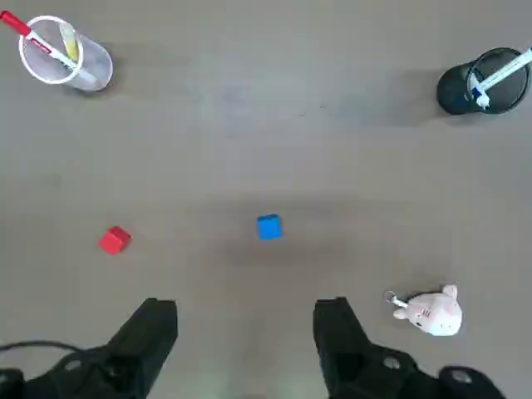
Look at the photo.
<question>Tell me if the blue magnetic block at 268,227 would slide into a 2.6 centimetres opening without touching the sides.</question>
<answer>No.</answer>
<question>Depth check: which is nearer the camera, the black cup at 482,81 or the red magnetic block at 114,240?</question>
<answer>The black cup.</answer>
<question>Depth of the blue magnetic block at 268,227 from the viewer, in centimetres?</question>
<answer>56.6 centimetres.</answer>
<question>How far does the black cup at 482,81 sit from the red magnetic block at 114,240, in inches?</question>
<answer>25.4 inches.</answer>
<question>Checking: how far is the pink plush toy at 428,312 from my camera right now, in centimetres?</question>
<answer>56.8 centimetres.</answer>
